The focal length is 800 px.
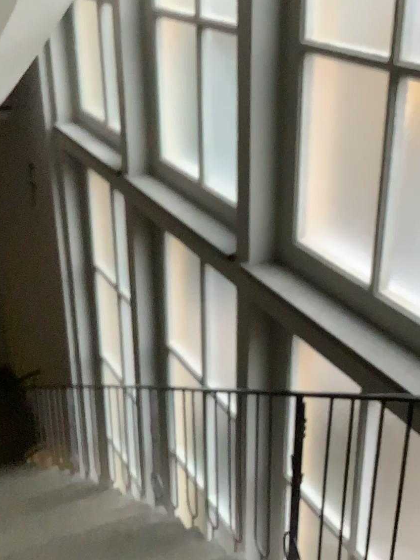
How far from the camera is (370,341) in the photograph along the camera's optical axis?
292 cm

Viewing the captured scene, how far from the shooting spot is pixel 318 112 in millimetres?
3517

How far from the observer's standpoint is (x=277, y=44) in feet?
10.9

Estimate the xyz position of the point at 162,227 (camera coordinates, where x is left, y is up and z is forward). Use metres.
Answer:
(0.27, 0.31, 4.68)

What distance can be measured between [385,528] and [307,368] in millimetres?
1136

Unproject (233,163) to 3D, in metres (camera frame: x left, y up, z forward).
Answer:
(-0.13, 0.63, 4.34)

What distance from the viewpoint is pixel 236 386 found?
3738mm

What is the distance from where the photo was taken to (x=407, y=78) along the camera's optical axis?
2694 millimetres

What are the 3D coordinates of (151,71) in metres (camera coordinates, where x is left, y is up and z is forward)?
(0.35, 1.25, 4.87)

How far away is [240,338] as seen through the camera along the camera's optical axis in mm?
4008

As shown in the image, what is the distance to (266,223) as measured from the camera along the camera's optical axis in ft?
11.8

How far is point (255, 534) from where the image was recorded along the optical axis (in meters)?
3.41

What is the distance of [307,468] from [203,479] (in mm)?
1300

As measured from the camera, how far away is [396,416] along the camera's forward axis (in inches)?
89.9
